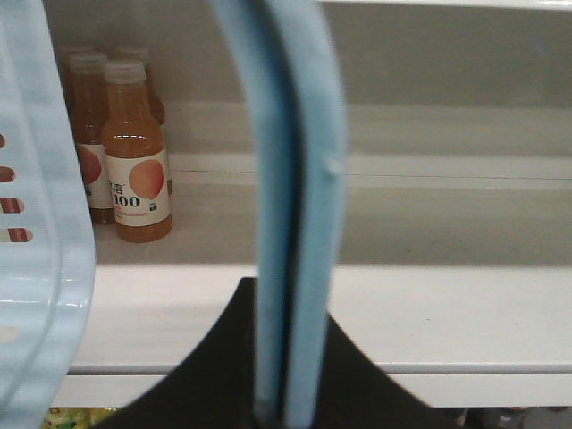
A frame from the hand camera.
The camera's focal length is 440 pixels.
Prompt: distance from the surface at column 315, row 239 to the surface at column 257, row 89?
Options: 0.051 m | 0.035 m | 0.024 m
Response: 0.024 m

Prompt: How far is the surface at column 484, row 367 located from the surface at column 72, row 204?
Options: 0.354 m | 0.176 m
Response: 0.354 m

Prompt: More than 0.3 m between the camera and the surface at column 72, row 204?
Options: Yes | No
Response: No

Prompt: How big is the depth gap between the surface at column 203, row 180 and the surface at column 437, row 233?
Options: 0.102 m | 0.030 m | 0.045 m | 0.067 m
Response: 0.102 m

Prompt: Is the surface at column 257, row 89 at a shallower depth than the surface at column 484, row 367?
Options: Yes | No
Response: Yes

